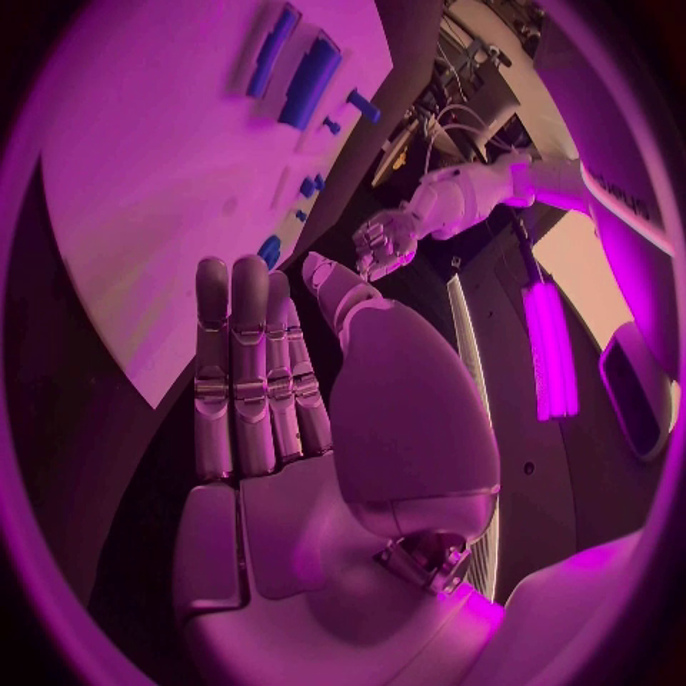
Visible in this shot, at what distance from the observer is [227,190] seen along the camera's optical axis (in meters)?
0.13

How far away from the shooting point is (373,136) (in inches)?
14.78

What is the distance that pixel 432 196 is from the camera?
0.912 ft

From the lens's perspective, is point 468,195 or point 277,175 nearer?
point 277,175

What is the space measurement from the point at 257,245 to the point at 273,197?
0.06 meters

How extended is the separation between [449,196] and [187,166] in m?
0.38

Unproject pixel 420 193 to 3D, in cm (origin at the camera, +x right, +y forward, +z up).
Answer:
(14.8, 28.7, 21.3)

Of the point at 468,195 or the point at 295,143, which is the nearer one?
the point at 295,143

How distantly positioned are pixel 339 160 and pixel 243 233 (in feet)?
0.81

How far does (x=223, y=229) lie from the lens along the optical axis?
0.509 ft

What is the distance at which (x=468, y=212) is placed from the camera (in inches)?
11.71

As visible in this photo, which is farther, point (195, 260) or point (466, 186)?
point (466, 186)

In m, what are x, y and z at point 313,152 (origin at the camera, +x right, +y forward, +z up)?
(-0.031, 0.201, 0.196)

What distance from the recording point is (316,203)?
1.209 ft

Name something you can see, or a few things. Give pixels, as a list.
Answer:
- bars (315, 79)

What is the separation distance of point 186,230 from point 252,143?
76 mm

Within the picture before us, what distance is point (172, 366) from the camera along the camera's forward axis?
19.0cm

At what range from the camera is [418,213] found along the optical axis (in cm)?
29.9
